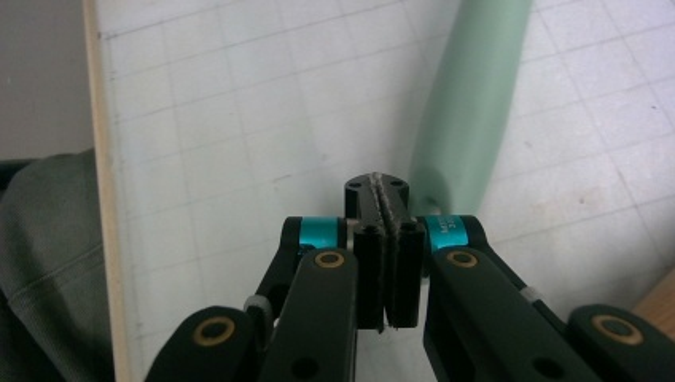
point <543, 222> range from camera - 11.2 centimetres
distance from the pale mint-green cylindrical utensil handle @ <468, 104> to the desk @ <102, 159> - 13.6 centimetres
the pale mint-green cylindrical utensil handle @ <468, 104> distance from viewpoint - 12.2 centimetres
